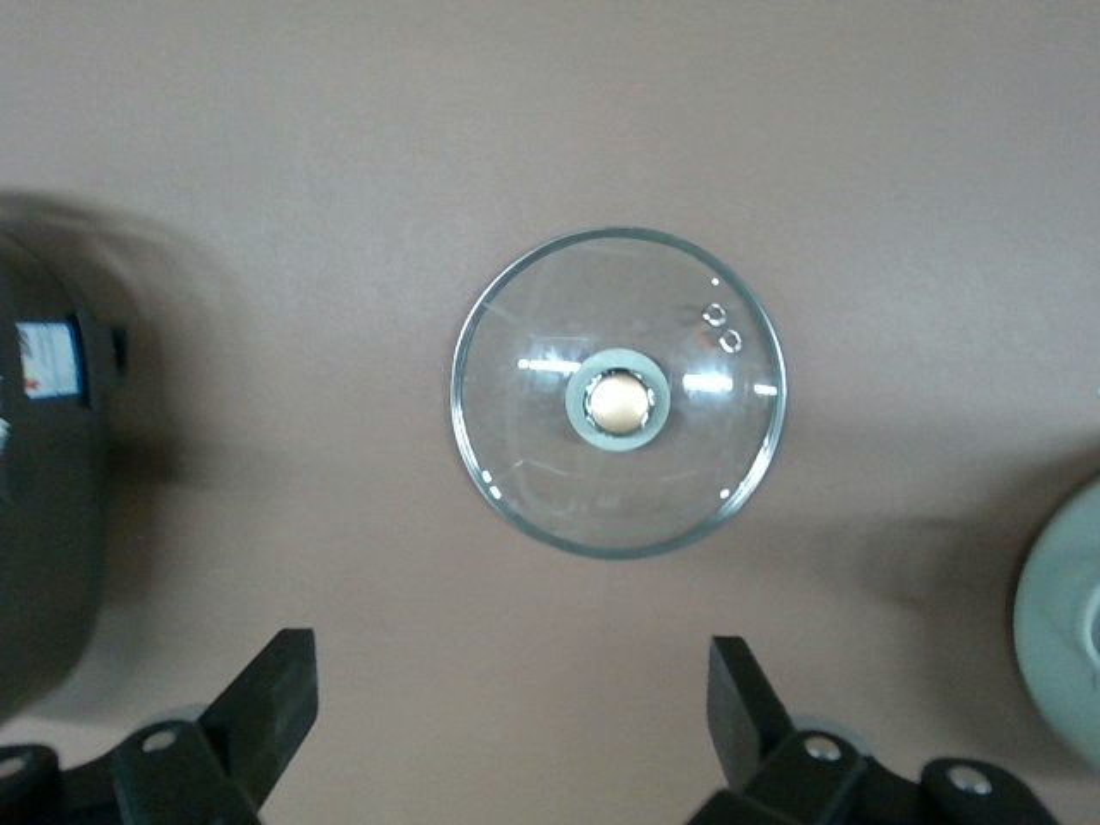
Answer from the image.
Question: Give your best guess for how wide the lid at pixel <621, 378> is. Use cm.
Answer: 24.4 centimeters

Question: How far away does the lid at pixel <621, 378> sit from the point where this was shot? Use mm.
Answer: 442 millimeters

